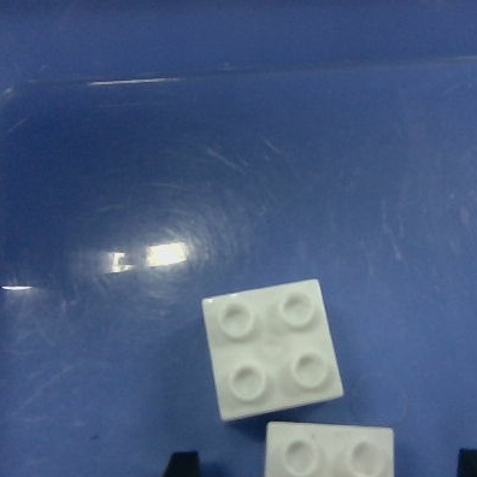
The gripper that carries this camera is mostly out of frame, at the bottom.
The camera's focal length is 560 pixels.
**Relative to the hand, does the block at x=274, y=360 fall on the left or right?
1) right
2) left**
2

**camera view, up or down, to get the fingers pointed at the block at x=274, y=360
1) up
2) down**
1

